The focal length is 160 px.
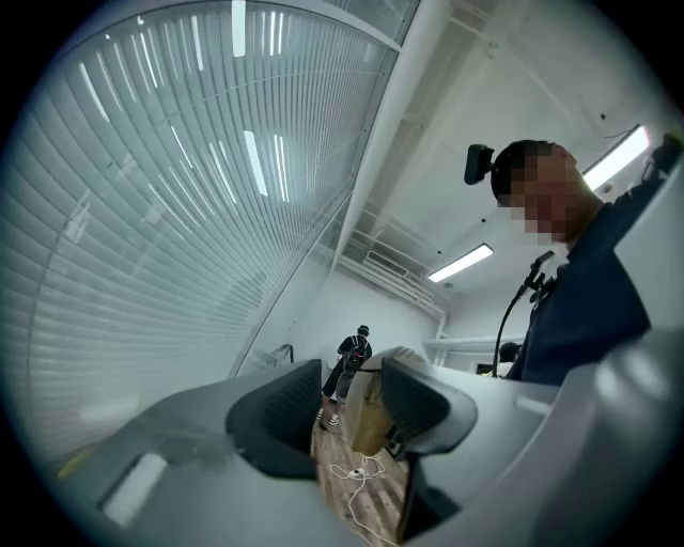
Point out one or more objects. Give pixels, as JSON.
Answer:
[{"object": "person", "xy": [350, 359]}, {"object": "case", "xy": [368, 411]}]

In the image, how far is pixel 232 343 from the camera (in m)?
0.62

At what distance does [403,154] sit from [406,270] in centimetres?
205.5

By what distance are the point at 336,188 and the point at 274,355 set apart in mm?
1815

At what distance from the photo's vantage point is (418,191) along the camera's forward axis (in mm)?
2122

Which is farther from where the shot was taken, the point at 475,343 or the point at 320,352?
the point at 320,352

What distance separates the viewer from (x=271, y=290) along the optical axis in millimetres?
828

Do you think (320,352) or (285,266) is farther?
(320,352)

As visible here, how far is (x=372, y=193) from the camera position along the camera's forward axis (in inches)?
101.99

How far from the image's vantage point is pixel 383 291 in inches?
147.63

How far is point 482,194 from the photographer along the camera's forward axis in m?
1.66

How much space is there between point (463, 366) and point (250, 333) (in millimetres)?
3676

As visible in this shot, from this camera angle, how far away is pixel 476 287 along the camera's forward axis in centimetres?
288.9

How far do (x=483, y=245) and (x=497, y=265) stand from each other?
3.508ft

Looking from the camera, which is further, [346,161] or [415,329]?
[415,329]

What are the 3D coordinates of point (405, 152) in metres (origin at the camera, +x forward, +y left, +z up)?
(1.774, -0.784, 1.696)

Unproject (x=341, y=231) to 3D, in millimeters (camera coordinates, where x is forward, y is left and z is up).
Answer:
(1956, 67, 587)

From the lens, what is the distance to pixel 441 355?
10.043 feet
